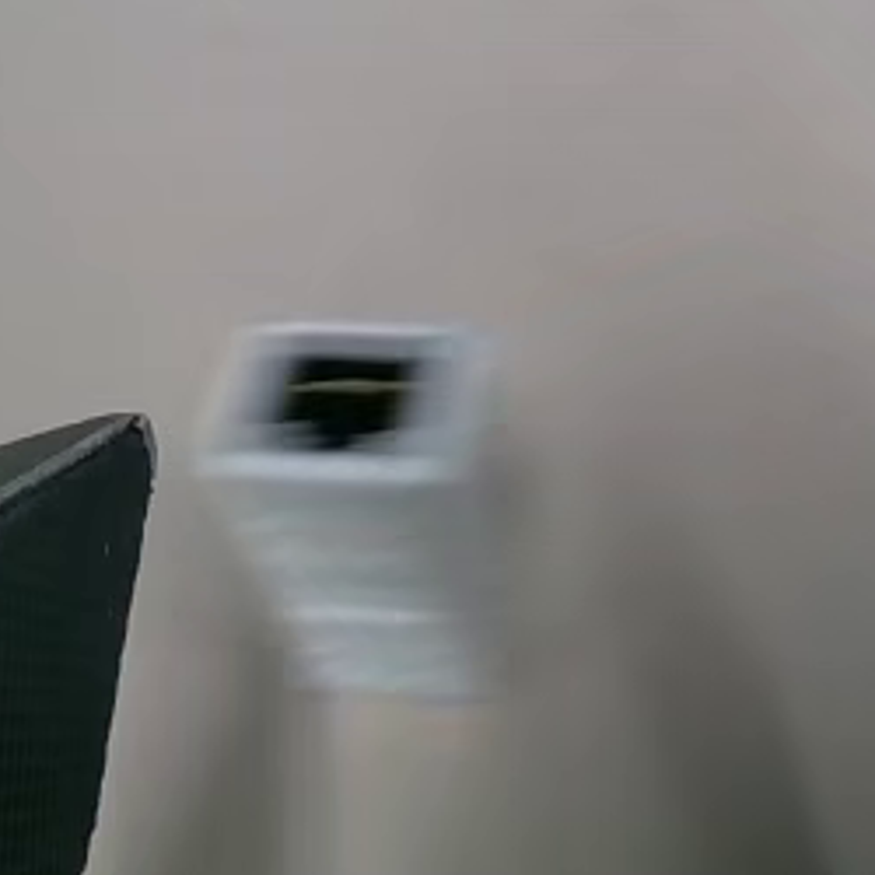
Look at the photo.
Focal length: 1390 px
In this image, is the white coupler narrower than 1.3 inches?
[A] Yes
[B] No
[A]
